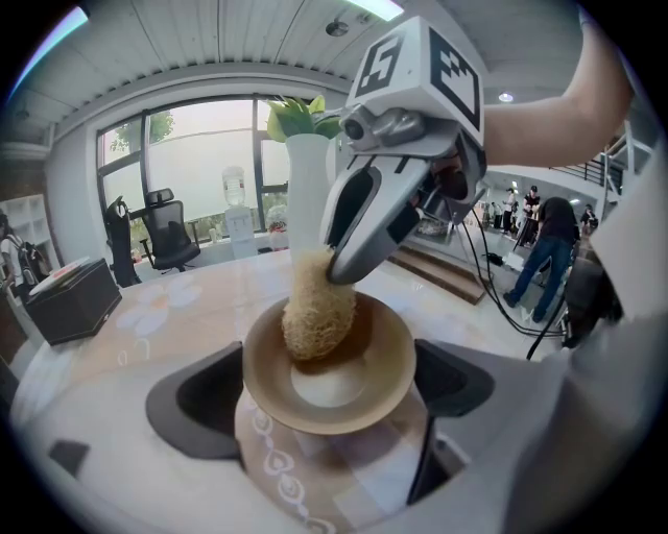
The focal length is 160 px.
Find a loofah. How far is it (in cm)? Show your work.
Location: (316, 319)
Edge pixels: (285, 305), (355, 305)
Apparent size = 355 - 285 = 70 px
Physical size: about 6.0 cm
Depth = focal length * physical size / apparent size = 160 * 6.0 / 70 = 13.7 cm
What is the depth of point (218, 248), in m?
1.80
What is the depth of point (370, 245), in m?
0.11
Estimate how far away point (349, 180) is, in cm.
13.0
